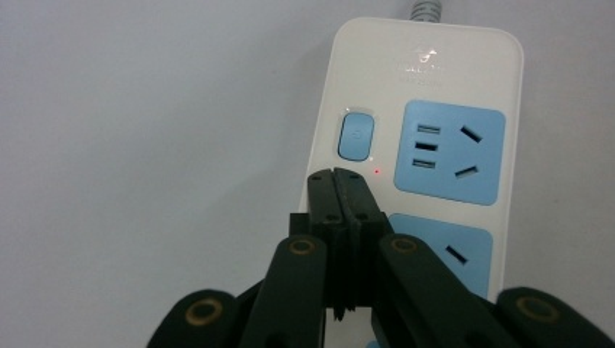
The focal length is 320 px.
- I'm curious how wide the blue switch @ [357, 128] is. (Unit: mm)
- 11 mm
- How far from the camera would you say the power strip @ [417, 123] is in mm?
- 114 mm
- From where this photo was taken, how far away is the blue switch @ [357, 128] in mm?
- 117 mm
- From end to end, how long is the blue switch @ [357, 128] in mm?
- 18 mm
